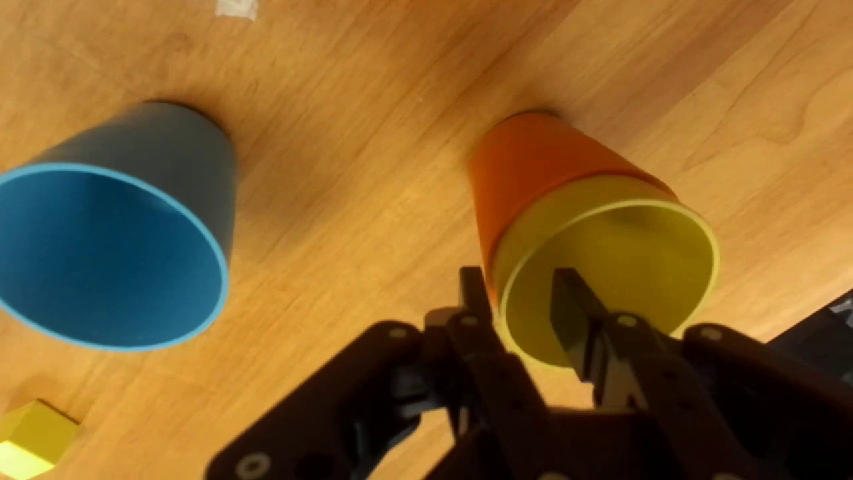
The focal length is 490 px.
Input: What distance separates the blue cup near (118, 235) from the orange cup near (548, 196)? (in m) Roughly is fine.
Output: Roughly 0.18 m.
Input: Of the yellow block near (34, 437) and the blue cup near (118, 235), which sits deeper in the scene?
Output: The yellow block.
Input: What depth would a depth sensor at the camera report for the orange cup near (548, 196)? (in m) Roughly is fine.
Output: Roughly 0.16 m.
